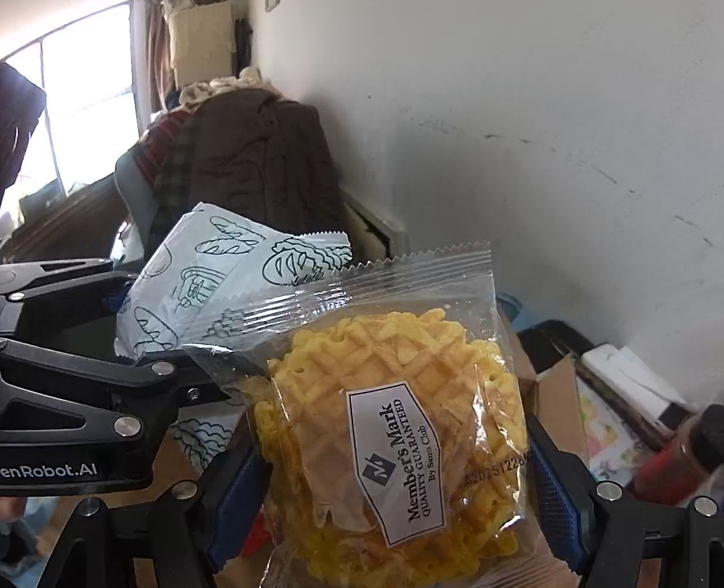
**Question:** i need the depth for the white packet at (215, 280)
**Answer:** 0.135 m

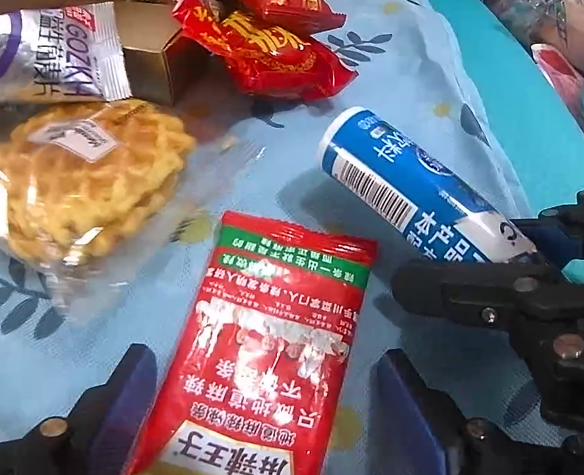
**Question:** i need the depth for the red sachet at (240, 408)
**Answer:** 0.104 m

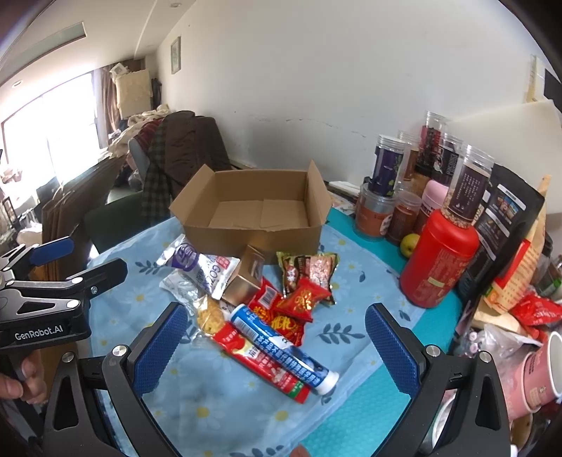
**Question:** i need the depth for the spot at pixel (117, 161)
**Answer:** 0.982 m

